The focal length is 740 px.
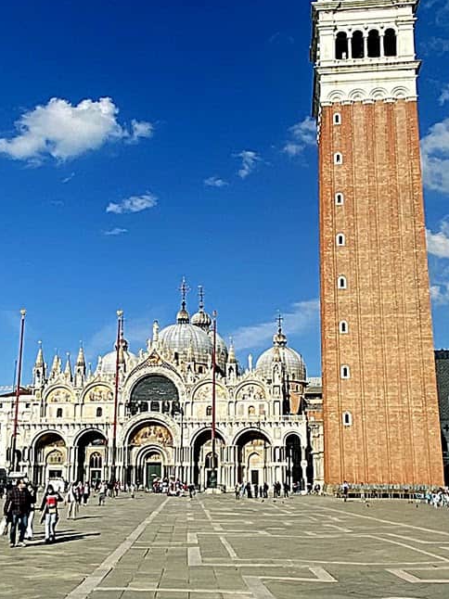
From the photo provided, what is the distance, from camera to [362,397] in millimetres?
52665

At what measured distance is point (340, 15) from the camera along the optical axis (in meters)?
59.3

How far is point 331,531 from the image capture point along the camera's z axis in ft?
72.6

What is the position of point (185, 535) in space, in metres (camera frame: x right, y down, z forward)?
(-1.11, 6.66, 20.65)

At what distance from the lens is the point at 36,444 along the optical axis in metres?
74.7

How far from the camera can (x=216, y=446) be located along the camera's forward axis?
2849 inches

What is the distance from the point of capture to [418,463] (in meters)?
51.0

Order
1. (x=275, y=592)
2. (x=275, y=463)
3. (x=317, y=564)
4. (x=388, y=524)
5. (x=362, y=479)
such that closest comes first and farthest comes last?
(x=275, y=592), (x=317, y=564), (x=388, y=524), (x=362, y=479), (x=275, y=463)

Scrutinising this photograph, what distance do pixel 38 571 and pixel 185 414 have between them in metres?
60.9

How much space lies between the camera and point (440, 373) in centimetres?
6685

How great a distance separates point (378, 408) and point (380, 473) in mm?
4491

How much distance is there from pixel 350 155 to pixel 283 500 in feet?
85.8

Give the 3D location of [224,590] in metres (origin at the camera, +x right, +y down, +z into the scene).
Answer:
(0.01, 4.27, 10.74)

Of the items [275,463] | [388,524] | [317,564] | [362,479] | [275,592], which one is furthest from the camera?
[275,463]

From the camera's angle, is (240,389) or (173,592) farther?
(240,389)

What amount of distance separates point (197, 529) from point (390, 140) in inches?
1609

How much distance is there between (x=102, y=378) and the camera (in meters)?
75.7

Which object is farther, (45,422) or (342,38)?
(45,422)

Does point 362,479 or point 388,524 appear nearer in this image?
point 388,524

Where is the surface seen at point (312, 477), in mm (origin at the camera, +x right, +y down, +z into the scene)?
(8809, 17984, 74056)

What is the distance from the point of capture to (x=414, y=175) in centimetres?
5516

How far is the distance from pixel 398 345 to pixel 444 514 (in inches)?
856

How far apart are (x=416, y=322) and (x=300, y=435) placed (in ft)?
72.6
